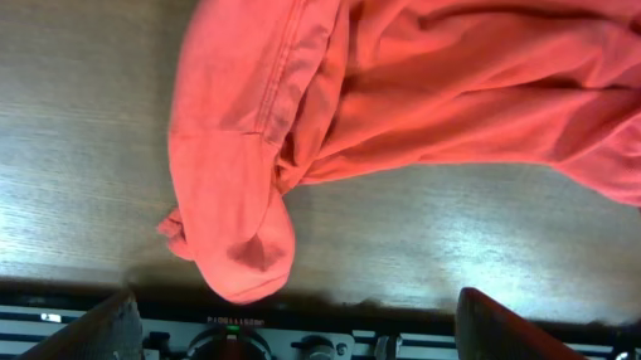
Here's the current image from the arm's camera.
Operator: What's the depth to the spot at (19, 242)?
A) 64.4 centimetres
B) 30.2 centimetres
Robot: B)
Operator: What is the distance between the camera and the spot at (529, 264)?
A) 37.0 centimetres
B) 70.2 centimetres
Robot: A)
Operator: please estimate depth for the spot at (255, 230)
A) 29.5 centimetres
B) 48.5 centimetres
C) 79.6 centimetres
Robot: A)
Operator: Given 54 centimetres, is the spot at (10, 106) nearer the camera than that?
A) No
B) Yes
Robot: B)
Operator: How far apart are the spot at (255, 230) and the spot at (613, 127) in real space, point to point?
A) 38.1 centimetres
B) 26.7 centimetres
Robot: B)
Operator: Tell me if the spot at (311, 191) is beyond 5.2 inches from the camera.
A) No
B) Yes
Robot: B)
